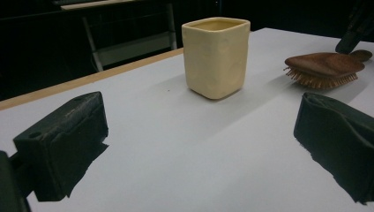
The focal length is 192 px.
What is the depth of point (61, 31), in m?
1.37
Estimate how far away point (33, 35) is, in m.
1.32
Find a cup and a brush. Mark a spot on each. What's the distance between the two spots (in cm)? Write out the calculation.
Cup: pixel (215, 56), depth ≈ 26.3 cm
Brush: pixel (325, 65), depth ≈ 29.4 cm
Gap across the image ≈ 17.4 cm
Depth gap = 29.4 - 26.3 = 3.1 cm
Straight-line distance = sqrt(gap across the image^2 + depth gap^2) = sqrt(17.4^2 + 3.1^2) = 17.7 cm
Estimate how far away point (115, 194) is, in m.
0.18
